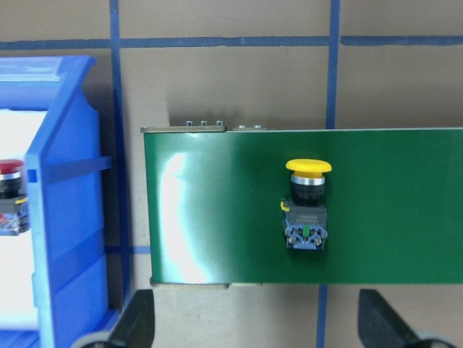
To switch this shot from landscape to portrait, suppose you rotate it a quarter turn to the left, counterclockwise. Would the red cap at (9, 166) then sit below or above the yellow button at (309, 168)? Below.
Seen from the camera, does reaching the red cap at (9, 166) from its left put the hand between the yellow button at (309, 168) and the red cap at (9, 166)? No.
